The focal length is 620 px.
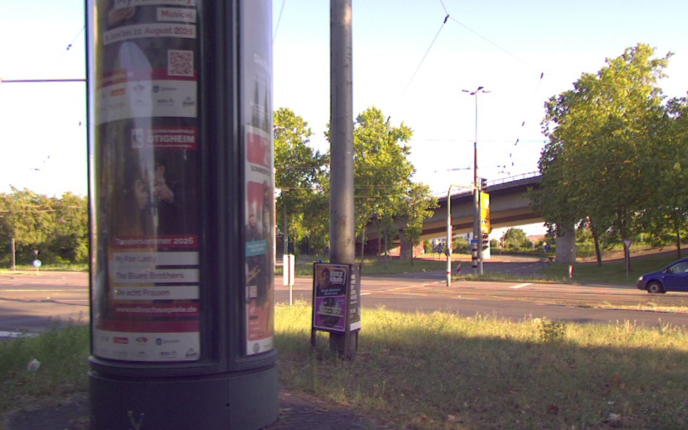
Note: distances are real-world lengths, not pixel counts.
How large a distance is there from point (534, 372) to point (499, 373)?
487 millimetres

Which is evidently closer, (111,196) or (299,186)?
(111,196)

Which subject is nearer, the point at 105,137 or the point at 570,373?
the point at 105,137

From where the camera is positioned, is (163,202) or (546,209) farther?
(546,209)

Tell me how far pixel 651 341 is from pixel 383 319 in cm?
431

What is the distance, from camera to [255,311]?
481 centimetres

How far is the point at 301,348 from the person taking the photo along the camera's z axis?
8.24m

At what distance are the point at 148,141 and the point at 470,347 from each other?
5.83 meters

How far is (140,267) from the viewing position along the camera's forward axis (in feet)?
14.5

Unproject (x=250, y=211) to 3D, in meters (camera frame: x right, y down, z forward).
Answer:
(-0.74, -0.02, 4.84)

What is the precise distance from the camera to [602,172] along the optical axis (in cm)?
5276

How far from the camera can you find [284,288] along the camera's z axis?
15.7m

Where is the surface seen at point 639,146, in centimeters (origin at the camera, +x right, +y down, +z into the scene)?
(2131, -471, 4583)

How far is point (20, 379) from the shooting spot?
19.3ft

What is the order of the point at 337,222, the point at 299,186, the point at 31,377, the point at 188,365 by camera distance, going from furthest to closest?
the point at 299,186, the point at 337,222, the point at 31,377, the point at 188,365

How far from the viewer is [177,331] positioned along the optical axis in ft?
14.4

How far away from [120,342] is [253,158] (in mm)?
1693

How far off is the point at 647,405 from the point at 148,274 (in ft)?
15.0

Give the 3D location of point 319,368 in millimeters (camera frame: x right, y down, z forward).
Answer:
(-300, 1749, 7169)

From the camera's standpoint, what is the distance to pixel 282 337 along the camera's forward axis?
8.74 m

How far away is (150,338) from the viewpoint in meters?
4.35

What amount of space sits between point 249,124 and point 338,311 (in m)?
3.72

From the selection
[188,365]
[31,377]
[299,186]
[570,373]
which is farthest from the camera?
[299,186]
